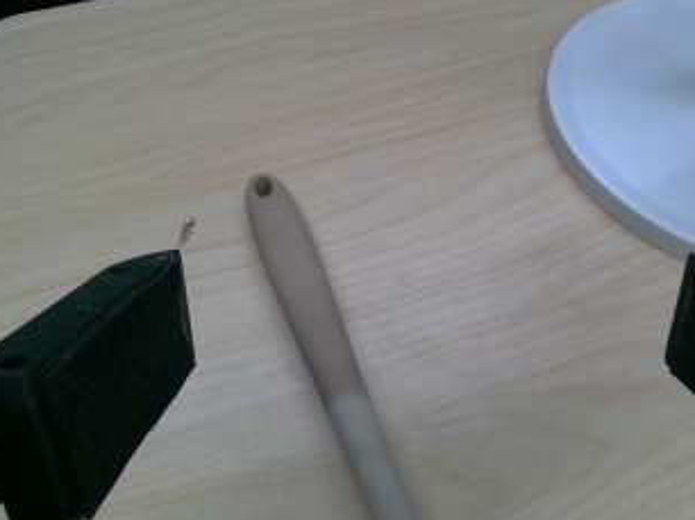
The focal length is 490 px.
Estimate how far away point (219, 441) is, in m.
0.179
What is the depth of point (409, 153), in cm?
25.0
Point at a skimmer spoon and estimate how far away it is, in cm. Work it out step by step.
Location: (328, 364)
Edges: (309, 369), (353, 351)
Apparent size = √((353 − 309)² + (369 − 351)²) = 48 px
Actual size ≈ 1.8 cm
Depth = focal length × actual size / apparent size = 490 × 1.8 / 48 = 18.4 cm
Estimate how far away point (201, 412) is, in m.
0.184
